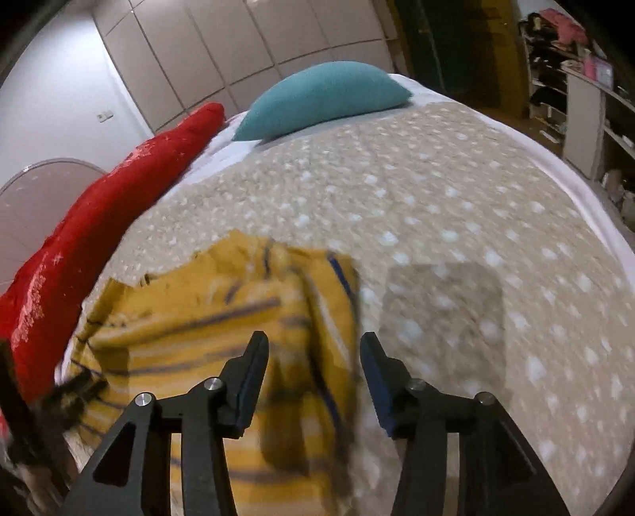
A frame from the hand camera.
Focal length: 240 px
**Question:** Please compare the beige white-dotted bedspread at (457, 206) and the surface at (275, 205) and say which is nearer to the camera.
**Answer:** The beige white-dotted bedspread at (457, 206).

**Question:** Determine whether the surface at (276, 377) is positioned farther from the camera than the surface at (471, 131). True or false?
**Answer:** False.

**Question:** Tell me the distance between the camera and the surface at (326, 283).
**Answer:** 166 millimeters.

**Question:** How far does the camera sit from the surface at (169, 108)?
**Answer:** 1403 millimeters.

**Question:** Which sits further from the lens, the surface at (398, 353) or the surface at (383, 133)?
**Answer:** The surface at (383, 133).

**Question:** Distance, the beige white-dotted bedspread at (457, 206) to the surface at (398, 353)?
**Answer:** 161 millimeters.

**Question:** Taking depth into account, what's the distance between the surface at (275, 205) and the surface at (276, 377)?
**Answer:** 240 millimeters.

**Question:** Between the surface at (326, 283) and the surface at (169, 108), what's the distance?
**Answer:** 2163 millimeters.

